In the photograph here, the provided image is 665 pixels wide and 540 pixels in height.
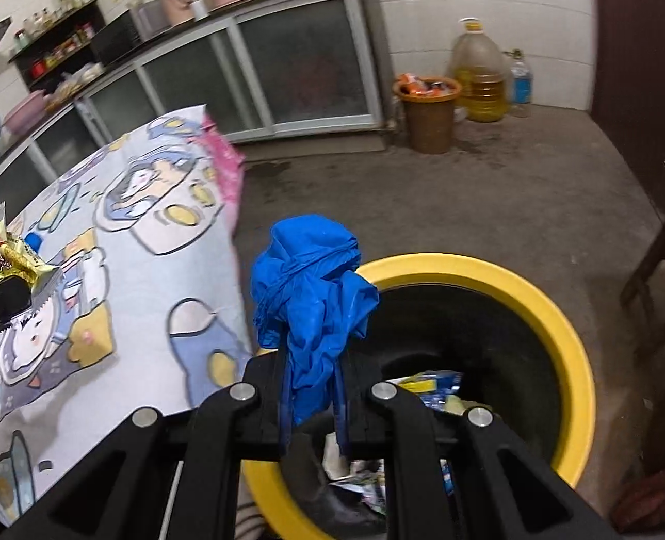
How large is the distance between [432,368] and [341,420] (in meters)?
0.319

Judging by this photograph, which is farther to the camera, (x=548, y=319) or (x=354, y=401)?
(x=548, y=319)

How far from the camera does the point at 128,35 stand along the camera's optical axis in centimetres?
110.1

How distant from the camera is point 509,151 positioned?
111.4 centimetres

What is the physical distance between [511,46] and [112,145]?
1.752 meters

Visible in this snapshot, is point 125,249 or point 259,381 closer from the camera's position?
point 259,381

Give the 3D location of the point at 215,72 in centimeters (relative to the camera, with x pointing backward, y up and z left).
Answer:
(-108.7, 83.0, 48.4)

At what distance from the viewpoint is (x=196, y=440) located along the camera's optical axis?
0.060m

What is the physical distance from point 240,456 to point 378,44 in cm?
128.1

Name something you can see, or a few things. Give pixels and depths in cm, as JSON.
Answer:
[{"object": "brown bucket", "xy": [428, 114], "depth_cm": 105.7}, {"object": "yellow-rimmed black trash bin", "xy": [563, 326], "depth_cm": 20.5}, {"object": "crumpled blue glove", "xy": [310, 296], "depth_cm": 10.4}]

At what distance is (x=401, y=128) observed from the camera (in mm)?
1276

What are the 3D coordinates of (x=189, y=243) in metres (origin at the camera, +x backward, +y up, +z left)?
(-0.345, 0.030, 0.167)

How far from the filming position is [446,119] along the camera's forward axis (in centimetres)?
108.3

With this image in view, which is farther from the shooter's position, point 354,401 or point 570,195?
point 570,195

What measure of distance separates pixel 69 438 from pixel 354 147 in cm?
134.1

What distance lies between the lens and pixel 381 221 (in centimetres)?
102.3

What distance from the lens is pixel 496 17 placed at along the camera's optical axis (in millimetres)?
1017

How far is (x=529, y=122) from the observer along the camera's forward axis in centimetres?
122.8
